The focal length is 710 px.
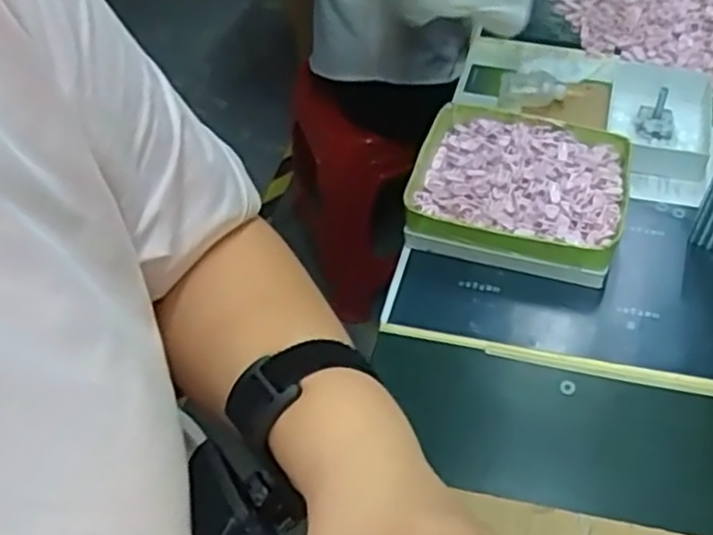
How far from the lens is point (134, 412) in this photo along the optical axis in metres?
0.27

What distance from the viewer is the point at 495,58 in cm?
100.5

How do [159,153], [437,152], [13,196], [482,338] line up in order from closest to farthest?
1. [13,196]
2. [159,153]
3. [482,338]
4. [437,152]

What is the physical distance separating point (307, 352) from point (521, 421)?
0.44 metres

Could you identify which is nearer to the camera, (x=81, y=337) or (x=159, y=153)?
(x=81, y=337)

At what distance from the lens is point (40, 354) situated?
24.1 centimetres

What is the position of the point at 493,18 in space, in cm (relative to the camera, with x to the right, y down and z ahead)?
(16.6, -30.0, 83.4)

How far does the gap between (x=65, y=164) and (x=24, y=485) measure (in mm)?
102

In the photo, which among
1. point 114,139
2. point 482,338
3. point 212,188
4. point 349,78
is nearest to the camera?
point 114,139

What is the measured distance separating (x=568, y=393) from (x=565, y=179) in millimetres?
234

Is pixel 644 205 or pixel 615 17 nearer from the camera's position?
pixel 644 205

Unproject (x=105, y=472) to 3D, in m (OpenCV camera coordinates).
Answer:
(-0.078, 0.066, 0.254)

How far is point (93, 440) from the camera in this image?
0.829ft

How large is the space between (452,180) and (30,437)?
619 millimetres

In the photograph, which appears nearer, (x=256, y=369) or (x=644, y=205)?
(x=256, y=369)

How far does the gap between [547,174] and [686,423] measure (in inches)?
11.72

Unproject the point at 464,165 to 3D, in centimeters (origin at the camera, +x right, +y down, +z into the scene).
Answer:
(12.7, -11.7, 80.9)

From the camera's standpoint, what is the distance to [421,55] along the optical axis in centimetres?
117.1

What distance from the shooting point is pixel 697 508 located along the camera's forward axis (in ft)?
2.06

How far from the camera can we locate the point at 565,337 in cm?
71.7

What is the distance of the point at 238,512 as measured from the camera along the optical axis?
31.0 centimetres

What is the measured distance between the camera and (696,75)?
0.86 metres

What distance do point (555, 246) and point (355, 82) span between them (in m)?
0.60
